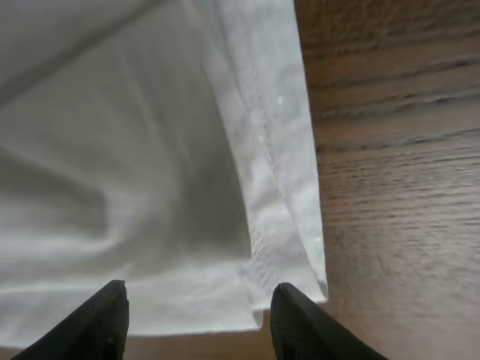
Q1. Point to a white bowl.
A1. The camera can't see the white bowl from here.

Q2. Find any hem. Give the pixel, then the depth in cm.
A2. (267,150), 10 centimetres

